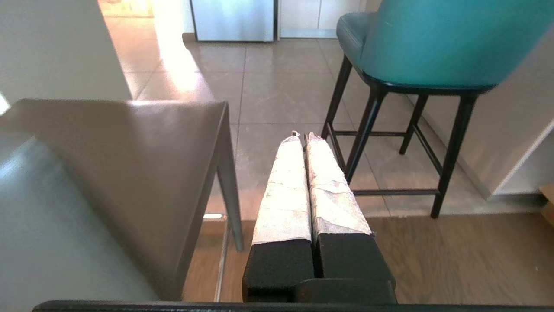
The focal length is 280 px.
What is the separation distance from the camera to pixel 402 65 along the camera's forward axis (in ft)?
2.09

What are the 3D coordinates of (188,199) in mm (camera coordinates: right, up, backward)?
(-118, -52, -369)

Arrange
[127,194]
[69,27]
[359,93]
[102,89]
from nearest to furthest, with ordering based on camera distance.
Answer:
[127,194] < [69,27] < [102,89] < [359,93]

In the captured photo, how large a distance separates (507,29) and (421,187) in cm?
72.8

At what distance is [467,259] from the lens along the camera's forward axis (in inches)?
36.73

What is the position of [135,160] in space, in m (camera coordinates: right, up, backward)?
(-0.212, -0.001, -0.417)

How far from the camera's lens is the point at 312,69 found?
1.95m

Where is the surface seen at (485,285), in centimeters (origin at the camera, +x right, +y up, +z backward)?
(64.8, -39.6, -86.9)

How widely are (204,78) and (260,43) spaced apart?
2.263 ft

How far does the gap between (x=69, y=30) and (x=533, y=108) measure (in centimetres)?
147.4

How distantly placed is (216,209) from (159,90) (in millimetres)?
975

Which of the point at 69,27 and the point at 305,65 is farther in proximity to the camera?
the point at 305,65

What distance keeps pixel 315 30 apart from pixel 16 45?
2033mm

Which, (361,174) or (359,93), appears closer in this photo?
(361,174)

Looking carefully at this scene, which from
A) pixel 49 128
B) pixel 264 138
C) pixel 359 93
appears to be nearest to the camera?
pixel 49 128

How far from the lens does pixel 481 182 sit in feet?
3.50

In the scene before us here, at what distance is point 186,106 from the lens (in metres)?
0.53

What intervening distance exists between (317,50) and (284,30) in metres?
0.36

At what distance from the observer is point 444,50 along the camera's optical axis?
0.59 metres

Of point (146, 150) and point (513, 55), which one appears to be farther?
point (513, 55)

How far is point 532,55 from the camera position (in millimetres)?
853

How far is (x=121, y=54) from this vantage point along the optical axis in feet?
6.66

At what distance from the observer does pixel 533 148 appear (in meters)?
0.86
